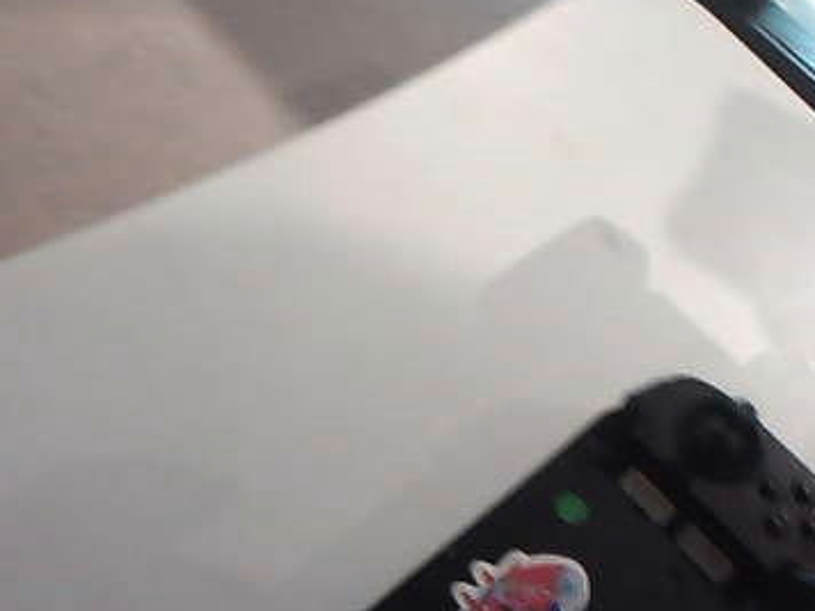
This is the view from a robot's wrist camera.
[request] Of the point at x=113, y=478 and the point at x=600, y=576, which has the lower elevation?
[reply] The point at x=113, y=478.
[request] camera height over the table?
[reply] ~333 mm.
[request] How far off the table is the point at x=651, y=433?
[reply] ~38 mm.
